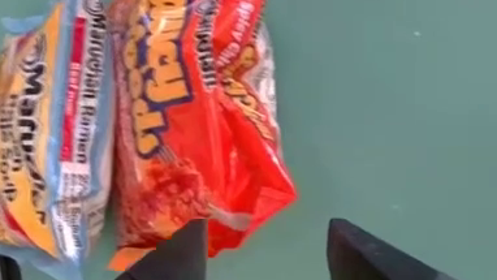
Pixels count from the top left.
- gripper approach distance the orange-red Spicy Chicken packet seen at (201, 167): 5.2 centimeters
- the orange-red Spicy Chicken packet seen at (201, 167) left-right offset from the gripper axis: 2.4 centimeters to the left
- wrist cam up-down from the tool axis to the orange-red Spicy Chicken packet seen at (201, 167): 0.2 centimeters up
